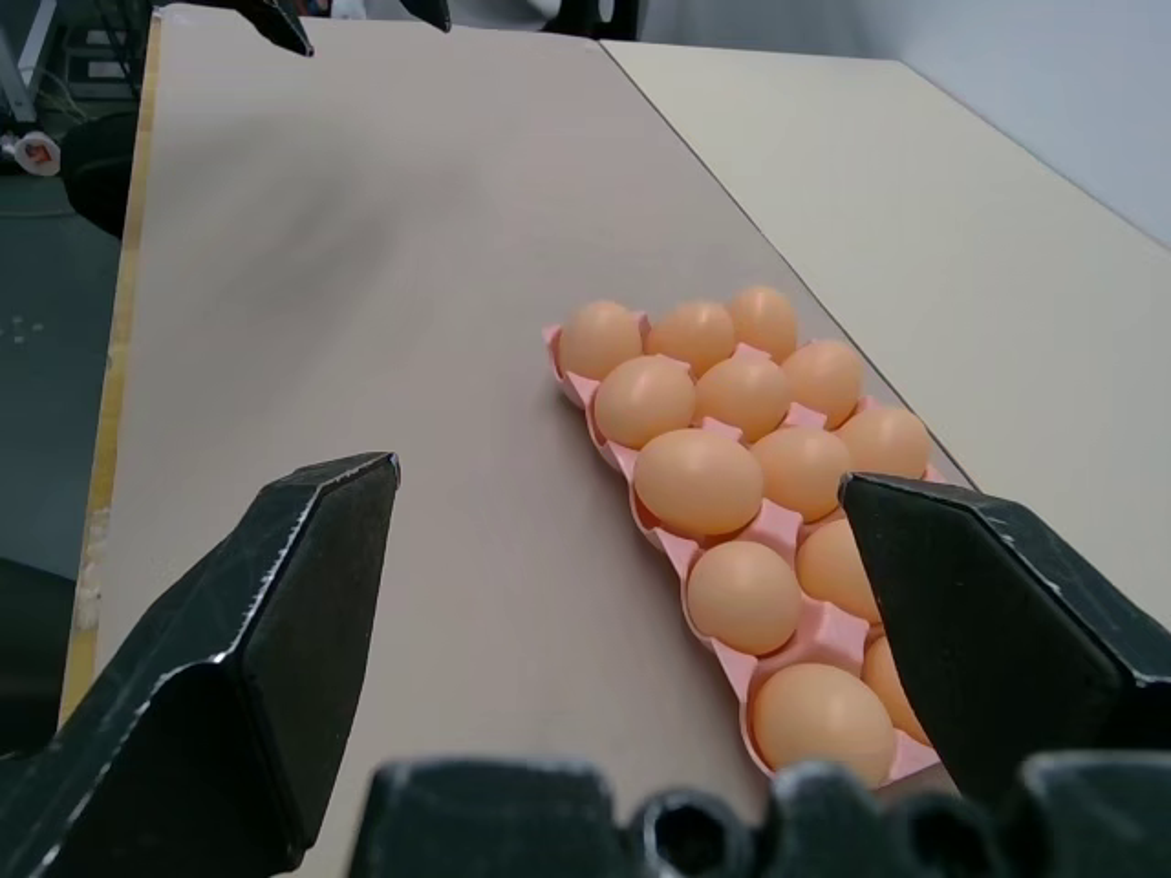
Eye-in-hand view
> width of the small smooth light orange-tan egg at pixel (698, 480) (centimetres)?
Close to 4.7 centimetres.
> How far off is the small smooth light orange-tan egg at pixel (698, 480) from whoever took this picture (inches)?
Somewhere near 10.2 inches.
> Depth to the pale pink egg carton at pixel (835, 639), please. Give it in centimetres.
Roughly 24.0 centimetres from the viewpoint.
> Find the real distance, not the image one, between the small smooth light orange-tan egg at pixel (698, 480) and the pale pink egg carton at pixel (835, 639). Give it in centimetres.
Just about 7.0 centimetres.
